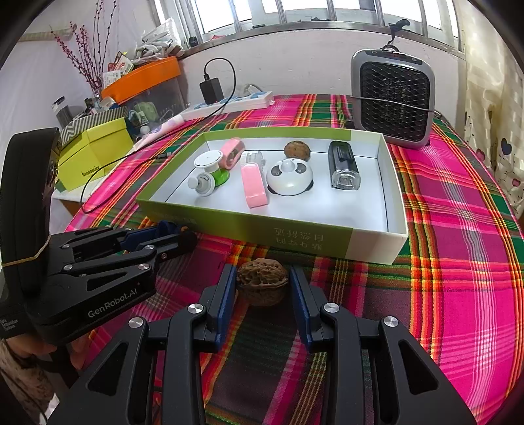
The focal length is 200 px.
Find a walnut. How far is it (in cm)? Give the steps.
Location: (295, 149)
Edge pixels: (284, 147), (310, 152)
Size in pixels = sqrt((310 - 284)^2 + (152 - 147)^2) = 26 px
Actual size: about 2.9 cm
Depth = focal length * actual size / size in pixels = 200 * 2.9 / 26 = 22.3 cm
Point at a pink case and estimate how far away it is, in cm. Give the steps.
Location: (252, 177)
Edge pixels: (243, 187), (263, 182)
Size in pixels = sqrt((263 - 243)^2 + (187 - 182)^2) = 21 px
Actual size: about 1.8 cm
Depth = focal length * actual size / size in pixels = 200 * 1.8 / 21 = 17.1 cm
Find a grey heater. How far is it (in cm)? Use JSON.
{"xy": [384, 76], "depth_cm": 15.9}
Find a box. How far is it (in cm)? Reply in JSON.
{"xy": [348, 236], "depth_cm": 11.6}
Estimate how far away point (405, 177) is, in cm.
17.6
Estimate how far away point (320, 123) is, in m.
0.298
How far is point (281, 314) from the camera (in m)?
0.119
